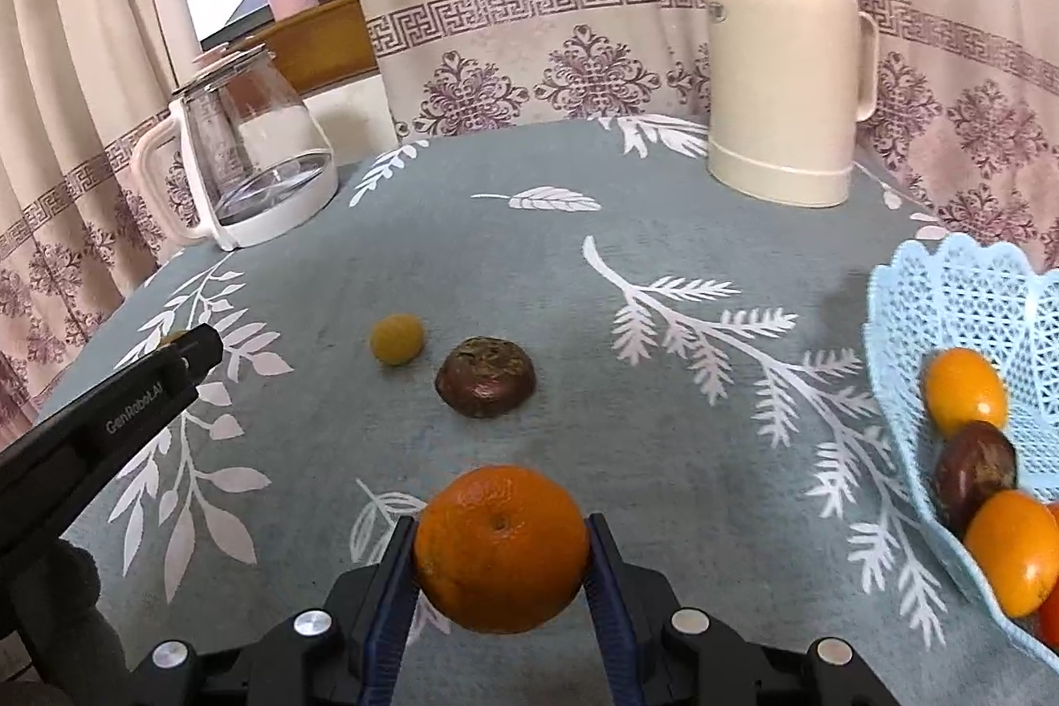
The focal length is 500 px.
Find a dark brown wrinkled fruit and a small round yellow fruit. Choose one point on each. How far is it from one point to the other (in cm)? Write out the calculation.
Dark brown wrinkled fruit: pixel (486, 379), depth ≈ 20.2 cm
Small round yellow fruit: pixel (396, 339), depth ≈ 24.0 cm
Gap across the image ≈ 5.1 cm
Depth gap = 24.0 − 20.2 = 3.8 cm
Straight-line distance = √(gap across the image² + depth gap²) = √(5.1² + 3.8²) = 6.4 cm
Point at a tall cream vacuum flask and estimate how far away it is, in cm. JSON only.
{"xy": [784, 58], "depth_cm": 23.0}
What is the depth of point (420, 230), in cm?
34.9
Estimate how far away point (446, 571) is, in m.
0.10
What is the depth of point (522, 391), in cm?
20.7
